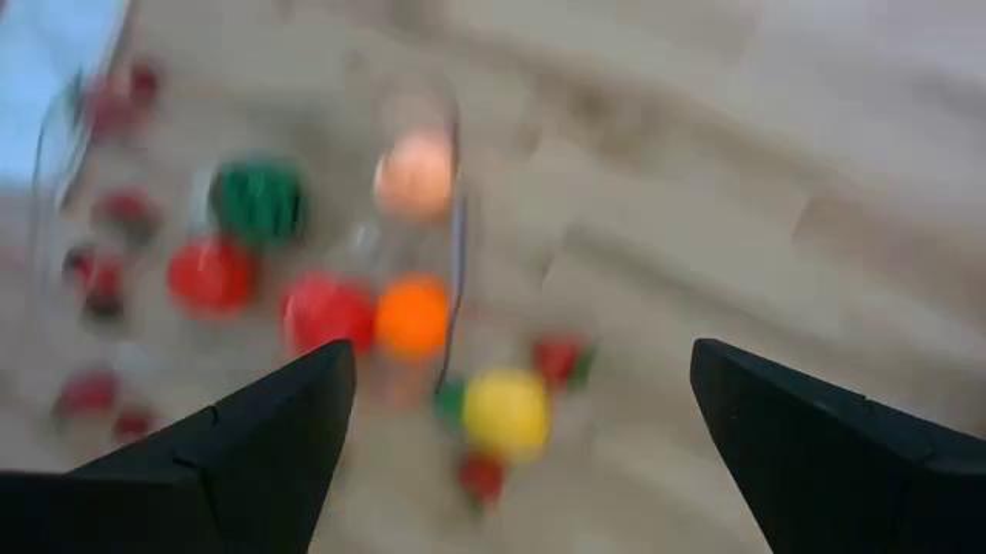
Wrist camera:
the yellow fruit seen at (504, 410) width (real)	5 centimeters
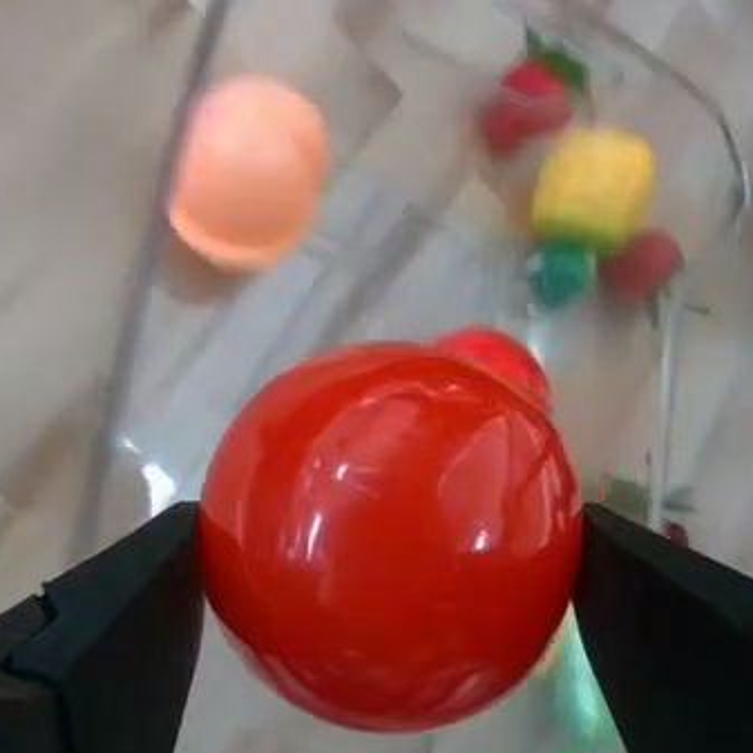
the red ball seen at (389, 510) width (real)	5 centimeters
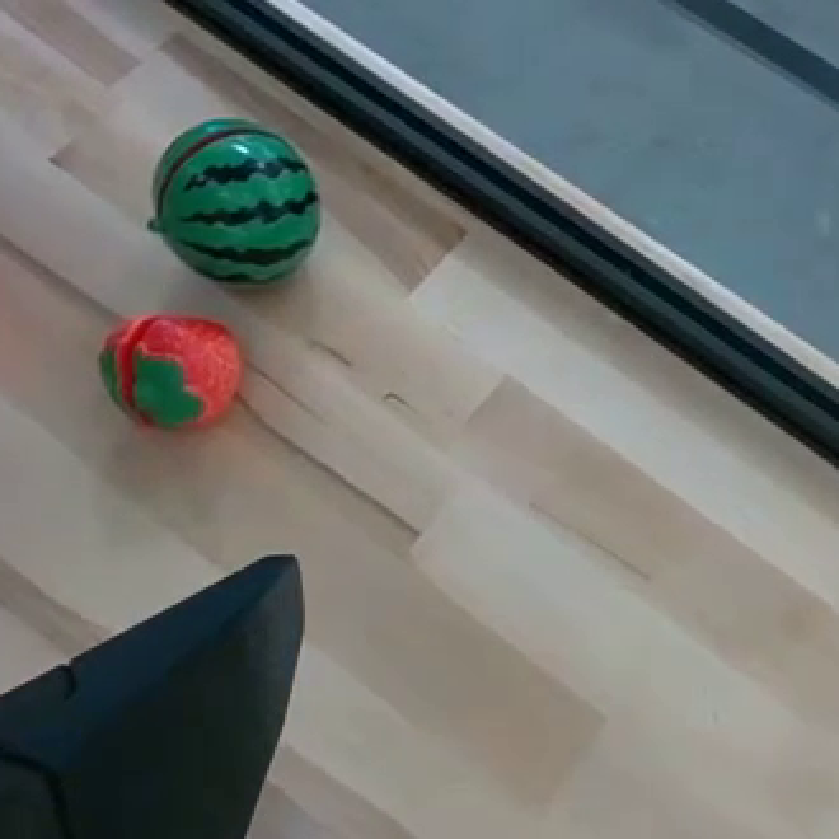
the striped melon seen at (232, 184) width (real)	6 centimeters
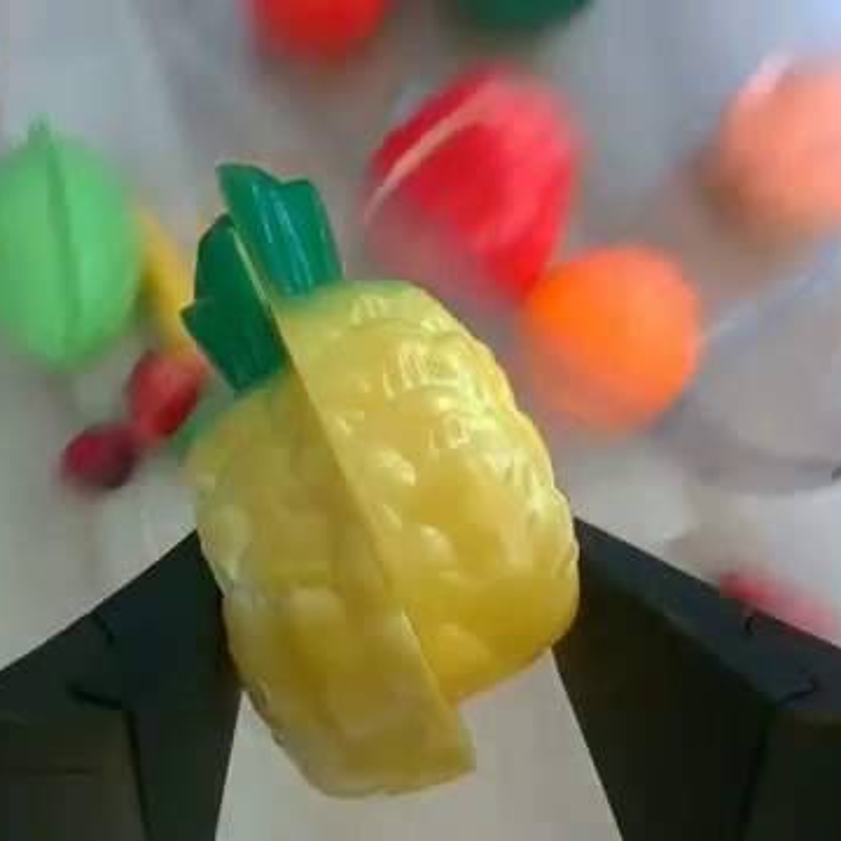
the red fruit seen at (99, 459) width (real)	2 centimeters
